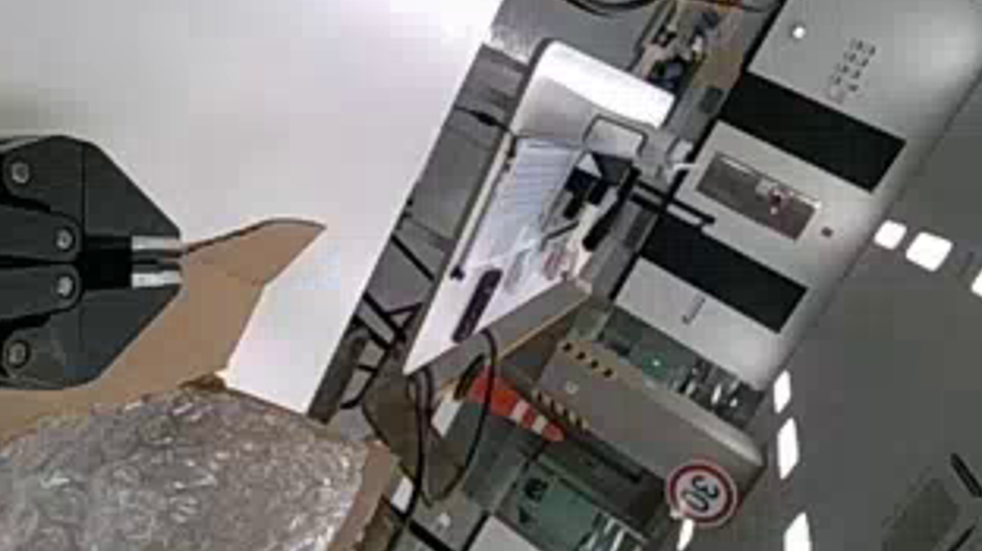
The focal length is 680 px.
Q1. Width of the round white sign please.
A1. Somewhere near 0.44 m.

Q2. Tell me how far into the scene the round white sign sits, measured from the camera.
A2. It's about 4.64 m away.

